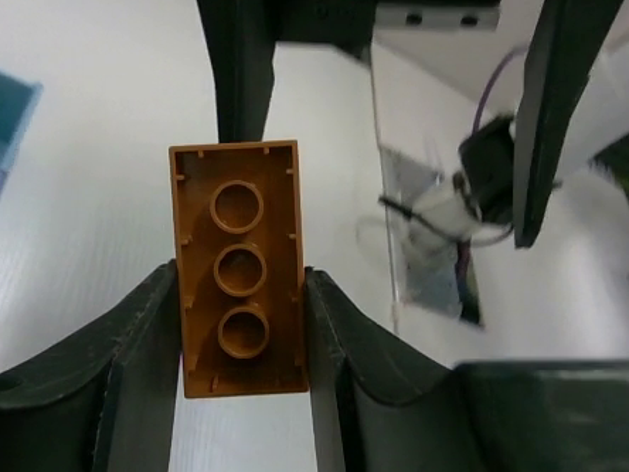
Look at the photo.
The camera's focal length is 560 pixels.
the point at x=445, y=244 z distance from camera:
23.8 in.
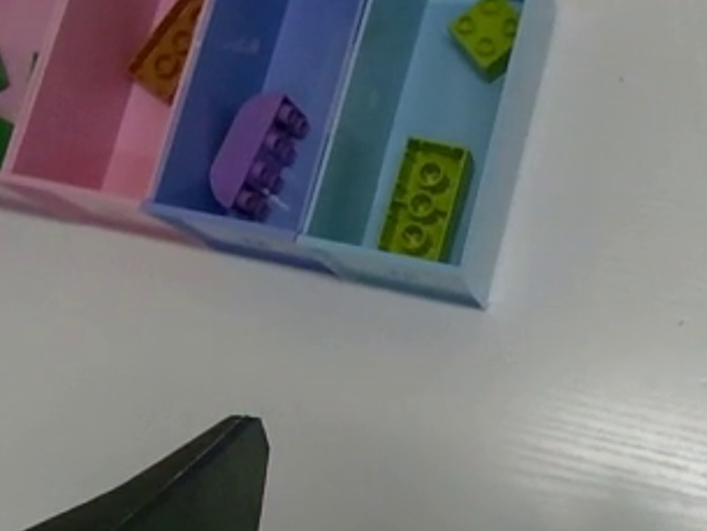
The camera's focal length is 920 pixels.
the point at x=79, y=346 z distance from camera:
19.7 in.
